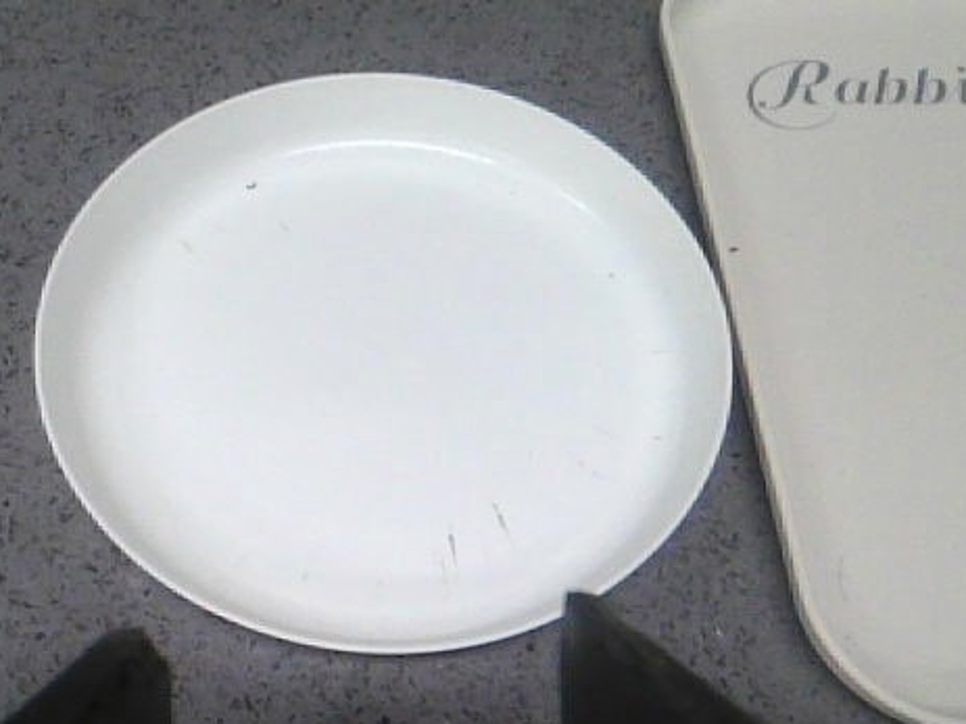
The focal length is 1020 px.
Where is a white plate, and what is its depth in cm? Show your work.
Pixel: (384, 345)
Edges: (36, 364), (729, 364)
Size in the image = 729 − 36 = 693 px
Real size ≈ 18.2 cm
Depth = focal length × real size / size in the image = 1020 × 18.2 / 693 = 26.8 cm
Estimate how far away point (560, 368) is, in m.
0.290
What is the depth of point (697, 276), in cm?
28.6
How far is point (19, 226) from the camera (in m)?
0.314
